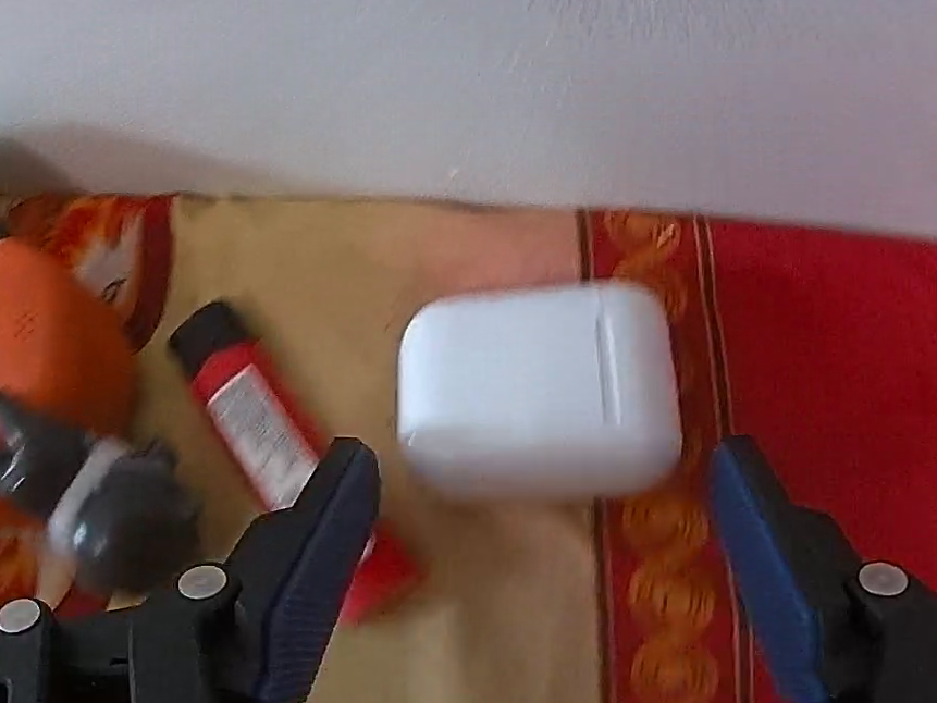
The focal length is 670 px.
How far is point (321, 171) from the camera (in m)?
0.158
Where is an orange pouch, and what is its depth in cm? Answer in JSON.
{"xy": [19, 383], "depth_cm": 11.1}
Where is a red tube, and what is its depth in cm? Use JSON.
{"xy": [285, 448], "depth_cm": 13.1}
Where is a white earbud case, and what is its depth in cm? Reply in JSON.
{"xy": [535, 389], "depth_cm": 12.5}
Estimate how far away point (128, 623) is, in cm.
6.6
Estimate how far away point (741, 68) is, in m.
0.115
